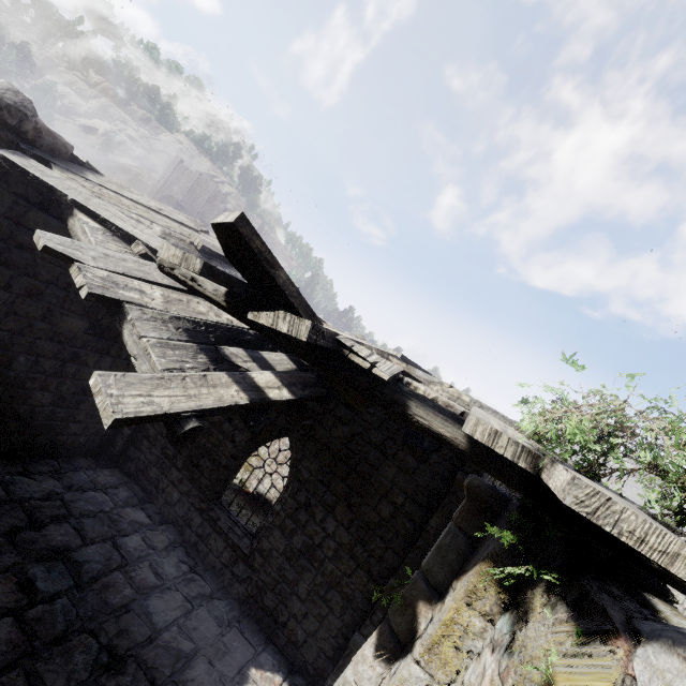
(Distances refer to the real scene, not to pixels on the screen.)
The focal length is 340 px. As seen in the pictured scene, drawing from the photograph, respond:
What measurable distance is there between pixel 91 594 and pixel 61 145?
847 centimetres

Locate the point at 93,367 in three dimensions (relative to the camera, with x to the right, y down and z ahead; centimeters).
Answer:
(-648, 63, 891)

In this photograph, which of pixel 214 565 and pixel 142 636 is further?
pixel 214 565

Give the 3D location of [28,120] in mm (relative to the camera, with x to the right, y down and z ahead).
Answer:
(-5016, -3546, 5469)

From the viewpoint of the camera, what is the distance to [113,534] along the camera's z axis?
329 inches

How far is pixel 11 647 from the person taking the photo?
17.6ft

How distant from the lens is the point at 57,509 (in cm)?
802

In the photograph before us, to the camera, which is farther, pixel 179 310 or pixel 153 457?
pixel 153 457

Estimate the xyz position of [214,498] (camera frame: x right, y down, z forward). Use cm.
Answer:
(-375, 456, 1003)

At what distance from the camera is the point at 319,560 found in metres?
8.61

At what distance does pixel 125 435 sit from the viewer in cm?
1062

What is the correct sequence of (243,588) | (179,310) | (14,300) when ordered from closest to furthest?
(179,310)
(14,300)
(243,588)

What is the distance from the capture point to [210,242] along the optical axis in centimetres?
786

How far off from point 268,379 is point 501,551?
3.54m

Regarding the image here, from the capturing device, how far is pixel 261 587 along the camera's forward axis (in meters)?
8.88

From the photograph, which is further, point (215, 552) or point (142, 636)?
point (215, 552)

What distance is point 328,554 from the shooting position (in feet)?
28.1

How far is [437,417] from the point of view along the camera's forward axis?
2.94 meters

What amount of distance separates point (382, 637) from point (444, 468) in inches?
190

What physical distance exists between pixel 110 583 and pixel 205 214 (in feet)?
246

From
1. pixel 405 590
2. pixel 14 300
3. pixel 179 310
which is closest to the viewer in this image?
pixel 405 590

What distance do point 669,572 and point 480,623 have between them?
65.3 inches

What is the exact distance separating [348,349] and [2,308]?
25.0 feet
